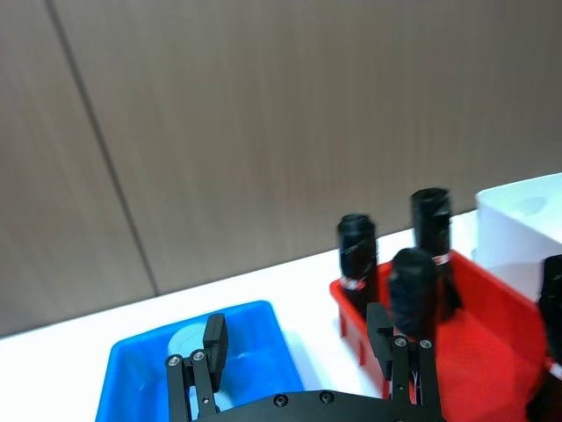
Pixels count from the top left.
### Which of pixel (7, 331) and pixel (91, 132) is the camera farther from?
pixel (7, 331)

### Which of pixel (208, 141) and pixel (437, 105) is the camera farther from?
pixel (437, 105)

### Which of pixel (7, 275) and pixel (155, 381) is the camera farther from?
pixel (7, 275)

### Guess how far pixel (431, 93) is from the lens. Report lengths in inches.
21.8 inches

